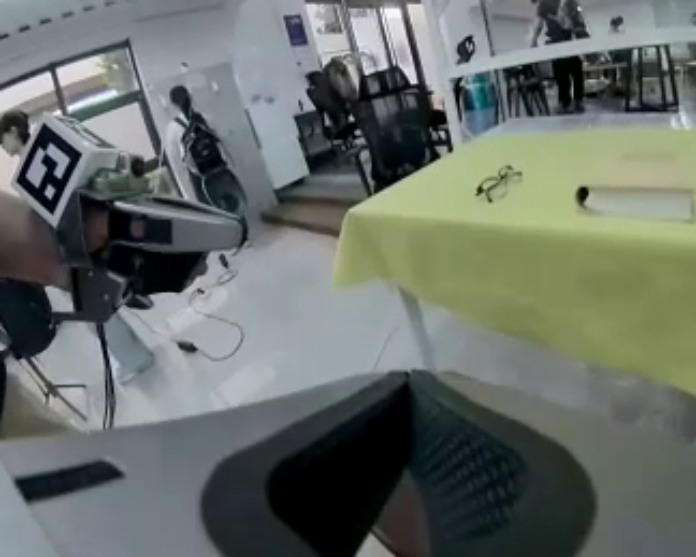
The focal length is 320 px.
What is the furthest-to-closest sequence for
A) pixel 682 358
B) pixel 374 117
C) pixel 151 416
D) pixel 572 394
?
pixel 374 117 → pixel 151 416 → pixel 572 394 → pixel 682 358

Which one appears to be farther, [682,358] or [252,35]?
[252,35]

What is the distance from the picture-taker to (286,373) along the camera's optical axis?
1.574m

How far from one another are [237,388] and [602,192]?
1.665 metres

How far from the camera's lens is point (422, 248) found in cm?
60.5

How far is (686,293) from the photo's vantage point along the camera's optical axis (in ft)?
0.912

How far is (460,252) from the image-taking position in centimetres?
53.7

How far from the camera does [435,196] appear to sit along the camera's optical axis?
62.8 cm

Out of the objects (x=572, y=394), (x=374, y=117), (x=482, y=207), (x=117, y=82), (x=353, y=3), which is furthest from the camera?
(x=353, y=3)

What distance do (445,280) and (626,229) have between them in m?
0.334

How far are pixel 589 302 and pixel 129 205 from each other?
54.5cm

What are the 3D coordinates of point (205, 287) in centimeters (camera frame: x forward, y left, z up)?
(274.8, 120.7, -9.6)

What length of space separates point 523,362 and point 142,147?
443.8 cm

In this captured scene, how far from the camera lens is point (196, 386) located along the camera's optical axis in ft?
5.604

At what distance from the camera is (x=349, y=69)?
451.0cm

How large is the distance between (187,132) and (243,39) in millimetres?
2045

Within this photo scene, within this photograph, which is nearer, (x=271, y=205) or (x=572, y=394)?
(x=572, y=394)

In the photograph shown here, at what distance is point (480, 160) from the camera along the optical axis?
754mm

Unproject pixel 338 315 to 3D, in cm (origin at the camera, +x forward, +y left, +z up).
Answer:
(182.6, 5.5, -20.2)

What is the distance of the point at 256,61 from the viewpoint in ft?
12.022

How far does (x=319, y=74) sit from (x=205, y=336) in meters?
3.265

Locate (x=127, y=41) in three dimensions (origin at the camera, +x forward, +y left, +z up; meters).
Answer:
(2.902, 2.706, 2.549)

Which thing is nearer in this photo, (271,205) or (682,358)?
(682,358)
